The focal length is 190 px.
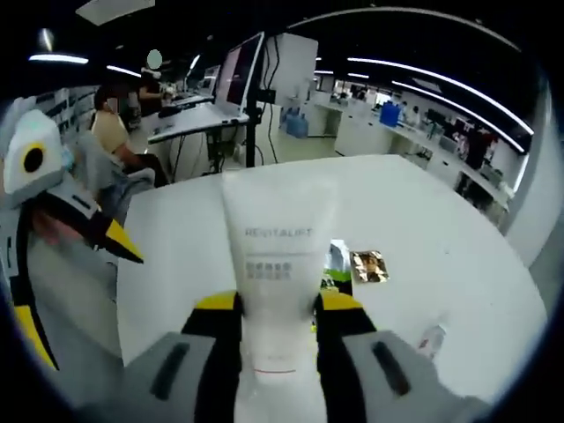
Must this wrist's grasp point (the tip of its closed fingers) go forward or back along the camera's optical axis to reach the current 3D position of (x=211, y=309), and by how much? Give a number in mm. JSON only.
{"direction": "back", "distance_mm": 50}

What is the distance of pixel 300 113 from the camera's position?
3335 millimetres

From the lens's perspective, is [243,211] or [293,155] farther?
[293,155]

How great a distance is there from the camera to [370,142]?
222.4 cm

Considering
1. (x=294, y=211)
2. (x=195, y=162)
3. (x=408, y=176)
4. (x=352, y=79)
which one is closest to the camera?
(x=294, y=211)

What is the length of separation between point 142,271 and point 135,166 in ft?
3.878

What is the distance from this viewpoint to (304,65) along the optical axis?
10.812 ft

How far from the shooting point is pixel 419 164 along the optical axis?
3.066 meters

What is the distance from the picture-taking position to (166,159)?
1641 millimetres

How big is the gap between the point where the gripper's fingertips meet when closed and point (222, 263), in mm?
153

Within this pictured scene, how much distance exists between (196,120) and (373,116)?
2967 mm

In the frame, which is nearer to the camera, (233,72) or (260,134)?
(233,72)

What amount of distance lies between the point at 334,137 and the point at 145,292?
393.5 cm

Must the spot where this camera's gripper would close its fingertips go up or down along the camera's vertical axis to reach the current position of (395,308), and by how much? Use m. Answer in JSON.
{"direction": "down", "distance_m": 0.084}

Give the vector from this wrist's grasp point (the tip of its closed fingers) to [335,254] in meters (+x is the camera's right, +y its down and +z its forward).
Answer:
(0.074, 0.013, 0.146)

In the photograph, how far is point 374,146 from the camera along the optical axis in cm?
220.2

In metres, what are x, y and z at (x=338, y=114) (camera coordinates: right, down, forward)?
(1.123, -1.855, 3.096)

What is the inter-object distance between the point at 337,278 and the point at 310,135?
355.9 centimetres

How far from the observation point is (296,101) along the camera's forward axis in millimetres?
3466

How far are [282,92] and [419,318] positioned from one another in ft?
14.455

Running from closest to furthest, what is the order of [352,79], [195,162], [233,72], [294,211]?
[294,211] → [233,72] → [195,162] → [352,79]

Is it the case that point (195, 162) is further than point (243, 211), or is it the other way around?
point (195, 162)

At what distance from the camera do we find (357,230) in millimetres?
326

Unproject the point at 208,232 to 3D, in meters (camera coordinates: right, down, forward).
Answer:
(-0.120, 0.036, 0.292)

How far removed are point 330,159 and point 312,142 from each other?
2849mm

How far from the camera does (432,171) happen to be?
4.943 ft

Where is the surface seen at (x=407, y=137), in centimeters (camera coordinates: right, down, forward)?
(157.7, -90.1, 177.1)
